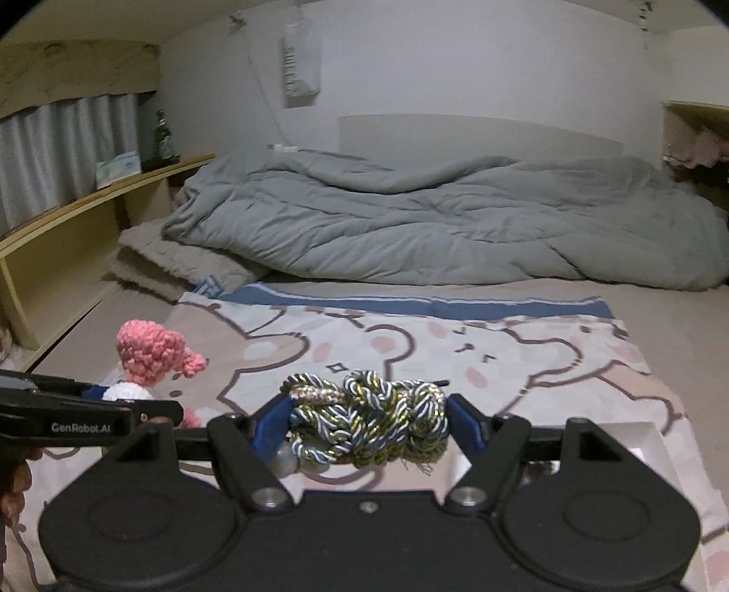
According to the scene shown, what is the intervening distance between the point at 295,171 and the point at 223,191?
0.935 feet

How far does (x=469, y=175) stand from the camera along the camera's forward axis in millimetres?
1021

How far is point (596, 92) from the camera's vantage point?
88.2 cm

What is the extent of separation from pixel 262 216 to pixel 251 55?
33.09 inches

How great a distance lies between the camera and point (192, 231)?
74.4 centimetres

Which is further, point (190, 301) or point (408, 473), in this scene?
point (190, 301)

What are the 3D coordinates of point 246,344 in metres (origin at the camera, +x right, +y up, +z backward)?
(-0.233, -0.053, -0.597)

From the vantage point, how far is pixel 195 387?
0.503m

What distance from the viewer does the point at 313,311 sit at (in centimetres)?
65.9

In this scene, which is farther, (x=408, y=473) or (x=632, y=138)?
(x=632, y=138)

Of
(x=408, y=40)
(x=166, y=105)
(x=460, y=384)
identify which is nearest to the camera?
(x=460, y=384)

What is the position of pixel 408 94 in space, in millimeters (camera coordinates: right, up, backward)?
(134, 810, -1043)

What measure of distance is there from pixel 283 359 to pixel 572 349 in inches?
19.80

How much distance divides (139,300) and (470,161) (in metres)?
1.102

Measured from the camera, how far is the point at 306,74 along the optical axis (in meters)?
0.965

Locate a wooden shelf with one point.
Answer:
(86,213)

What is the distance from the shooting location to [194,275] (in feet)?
2.452

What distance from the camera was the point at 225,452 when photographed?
0.070 m
